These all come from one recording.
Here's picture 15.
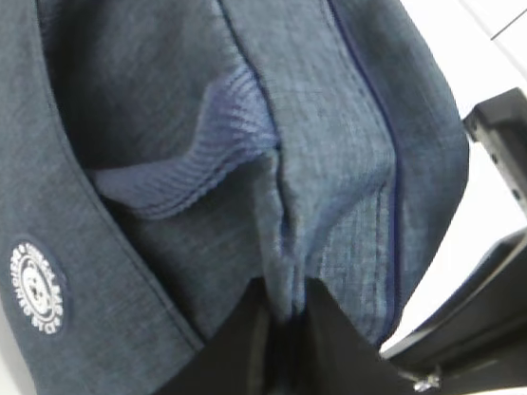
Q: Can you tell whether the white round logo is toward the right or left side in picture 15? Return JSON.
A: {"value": "left"}
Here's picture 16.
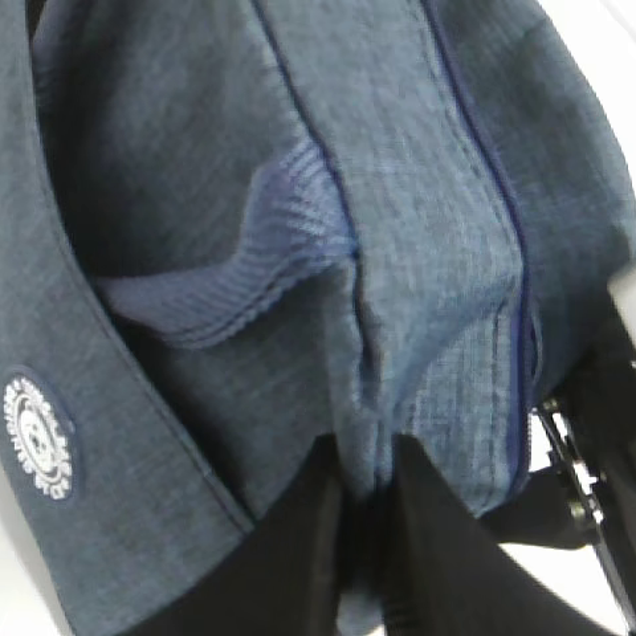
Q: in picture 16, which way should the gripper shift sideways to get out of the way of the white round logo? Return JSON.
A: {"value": "right"}
